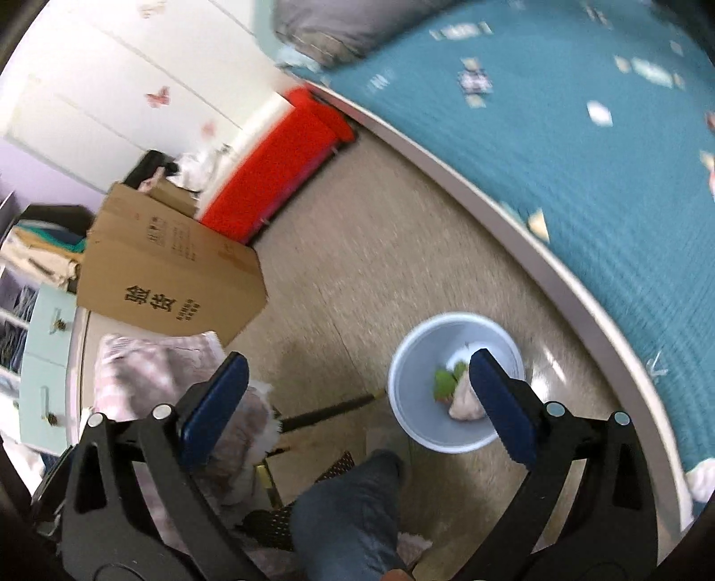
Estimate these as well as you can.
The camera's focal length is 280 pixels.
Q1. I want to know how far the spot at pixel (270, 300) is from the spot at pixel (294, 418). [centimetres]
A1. 78.4 centimetres.

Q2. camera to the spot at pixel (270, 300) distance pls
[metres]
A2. 1.183 metres.

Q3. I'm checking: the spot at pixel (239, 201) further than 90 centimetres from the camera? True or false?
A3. True.

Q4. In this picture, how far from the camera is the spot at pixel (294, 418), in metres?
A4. 0.466 metres.

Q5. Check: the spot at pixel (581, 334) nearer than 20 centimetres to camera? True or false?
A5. False.

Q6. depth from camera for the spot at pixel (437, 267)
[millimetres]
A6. 799 millimetres.

